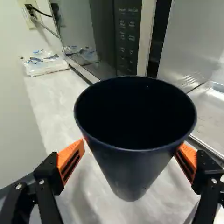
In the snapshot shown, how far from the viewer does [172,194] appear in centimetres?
16.1

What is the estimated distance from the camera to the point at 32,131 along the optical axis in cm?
83.9

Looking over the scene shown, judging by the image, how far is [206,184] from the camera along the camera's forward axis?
0.089 metres

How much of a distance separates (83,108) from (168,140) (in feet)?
0.303

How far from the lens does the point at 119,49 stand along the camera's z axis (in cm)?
20.9

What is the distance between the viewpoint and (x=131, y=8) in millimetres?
153

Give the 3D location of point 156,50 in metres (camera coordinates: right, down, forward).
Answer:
(0.065, -0.091, 0.161)

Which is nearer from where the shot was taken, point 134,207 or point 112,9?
point 134,207

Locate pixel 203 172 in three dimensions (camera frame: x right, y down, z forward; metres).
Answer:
(0.083, 0.055, 0.088)

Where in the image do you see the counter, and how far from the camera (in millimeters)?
(51, 100), 394 millimeters

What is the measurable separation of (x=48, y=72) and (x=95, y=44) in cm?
37.2

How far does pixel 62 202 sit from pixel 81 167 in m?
0.056

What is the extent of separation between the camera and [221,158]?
0.583 feet

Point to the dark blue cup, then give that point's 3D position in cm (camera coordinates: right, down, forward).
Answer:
[131,175], at (1.4, 4.6, 7.8)

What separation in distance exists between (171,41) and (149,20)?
0.053 metres

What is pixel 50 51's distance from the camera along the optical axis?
2.048ft

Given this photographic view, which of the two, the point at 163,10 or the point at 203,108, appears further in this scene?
the point at 203,108

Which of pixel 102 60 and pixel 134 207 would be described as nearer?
pixel 134 207

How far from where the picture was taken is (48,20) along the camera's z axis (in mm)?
561
